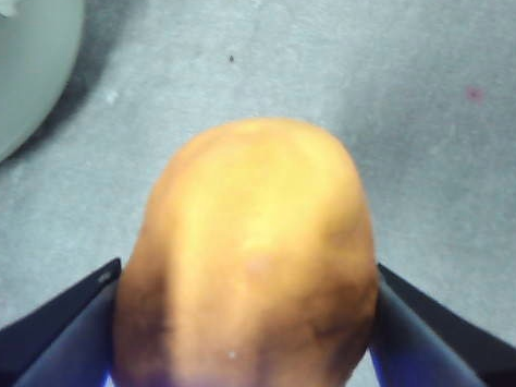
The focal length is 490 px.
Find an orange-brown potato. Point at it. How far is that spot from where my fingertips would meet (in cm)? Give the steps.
Where the fingertips would meet: at (242, 271), depth ~ 13.4 cm
Orange-brown potato: at (247, 265), depth ~ 9.2 cm
Ahead = object depth - fingertip depth = 9.2 - 13.4 = -4.2 cm
Right of the fingertips ~ 0.1 cm
Down from the fingertips ~ -0.9 cm
Total distance = sqrt(ahead**2 + right**2 + down**2) = sqrt((-4.2)**2 + 0.1**2 + (-0.9)**2) = 4.3 cm
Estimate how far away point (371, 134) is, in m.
0.318
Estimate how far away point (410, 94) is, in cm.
32.1
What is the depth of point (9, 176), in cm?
33.6
